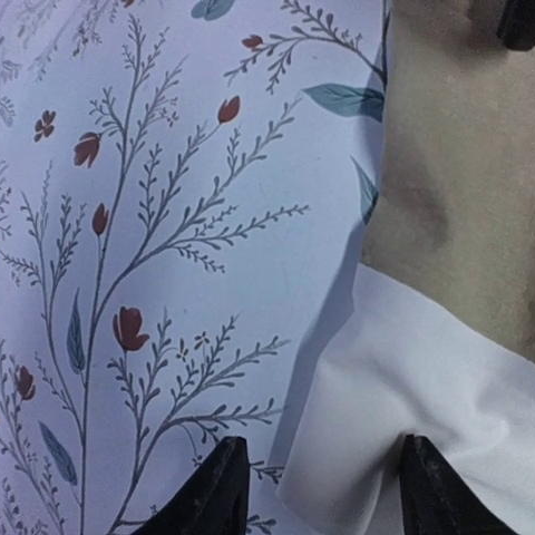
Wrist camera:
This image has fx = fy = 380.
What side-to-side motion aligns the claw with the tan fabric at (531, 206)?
5.7 centimeters right
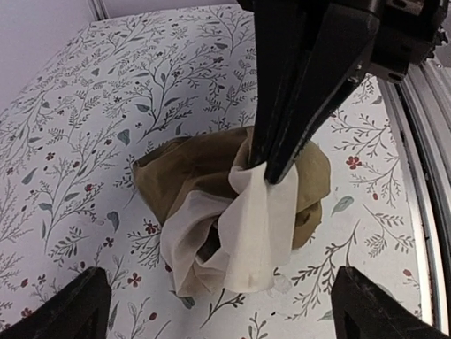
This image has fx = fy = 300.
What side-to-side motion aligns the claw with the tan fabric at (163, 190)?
6.1 centimeters left
